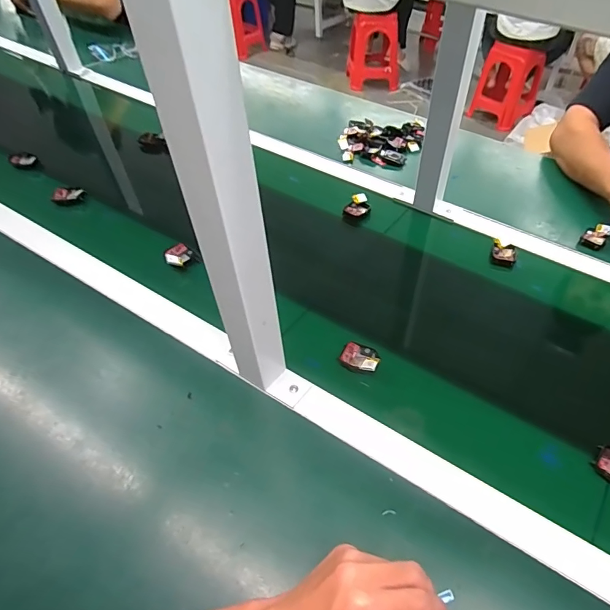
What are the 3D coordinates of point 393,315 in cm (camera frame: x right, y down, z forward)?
(19.5, 2.7, 86.7)

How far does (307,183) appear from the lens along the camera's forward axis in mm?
796

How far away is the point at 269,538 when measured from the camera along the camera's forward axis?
1.186ft

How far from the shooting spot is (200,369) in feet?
1.618

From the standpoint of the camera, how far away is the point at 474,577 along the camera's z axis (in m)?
0.319

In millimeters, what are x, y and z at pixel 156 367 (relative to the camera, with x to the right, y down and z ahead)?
(-167, 77, 500)

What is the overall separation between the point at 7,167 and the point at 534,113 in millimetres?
2489

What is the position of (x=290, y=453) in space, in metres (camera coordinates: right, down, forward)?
(-0.013, 0.159, 0.423)

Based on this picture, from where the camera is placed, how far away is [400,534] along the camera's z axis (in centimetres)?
35.3

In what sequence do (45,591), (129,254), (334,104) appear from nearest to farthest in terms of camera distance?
(45,591) < (129,254) < (334,104)

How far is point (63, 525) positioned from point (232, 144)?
1.204 feet

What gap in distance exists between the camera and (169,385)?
482mm

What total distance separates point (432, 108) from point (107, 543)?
0.659 metres

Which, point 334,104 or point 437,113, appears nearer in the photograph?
point 437,113

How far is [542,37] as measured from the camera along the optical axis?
2.227m

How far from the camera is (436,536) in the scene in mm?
346

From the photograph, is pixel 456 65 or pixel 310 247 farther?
pixel 310 247

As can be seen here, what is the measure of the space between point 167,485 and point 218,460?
0.170 ft

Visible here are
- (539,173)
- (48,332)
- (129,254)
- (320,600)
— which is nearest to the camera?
(320,600)

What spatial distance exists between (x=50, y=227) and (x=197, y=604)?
1.969ft

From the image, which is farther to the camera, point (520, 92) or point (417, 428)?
point (520, 92)

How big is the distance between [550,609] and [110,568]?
1.252 ft

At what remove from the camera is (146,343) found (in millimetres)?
523
